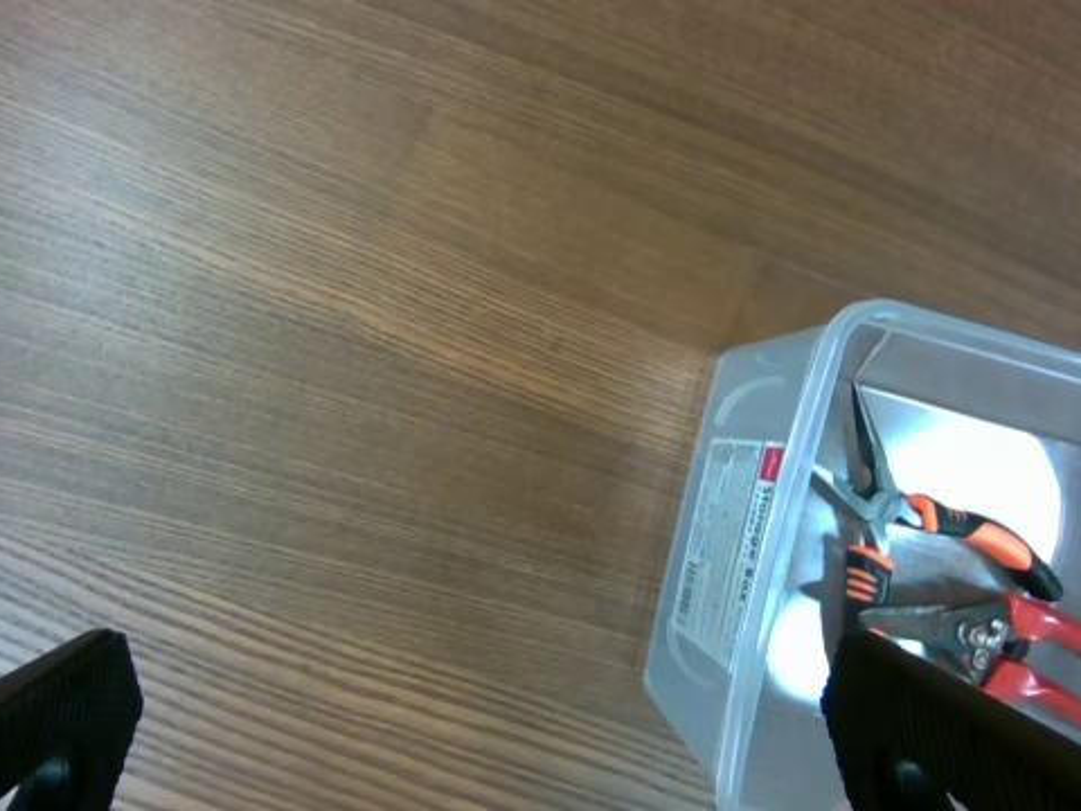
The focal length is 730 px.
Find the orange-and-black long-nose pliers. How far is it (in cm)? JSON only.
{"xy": [879, 503], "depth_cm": 33.1}
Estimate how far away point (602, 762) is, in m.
0.33
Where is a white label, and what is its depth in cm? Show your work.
Pixel: (735, 494)
Opposite edges: (701, 648), (747, 441)
Apparent span = √((747 − 701)² + (648 − 441)²) = 212 px
True span ≈ 7.9 cm
Distance = focal length × true span ÷ apparent span = 730 × 7.9 ÷ 212 = 27.2 cm
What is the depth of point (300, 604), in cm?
30.4
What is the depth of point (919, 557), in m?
0.35
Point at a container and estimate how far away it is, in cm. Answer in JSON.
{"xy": [1068, 438], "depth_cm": 36.5}
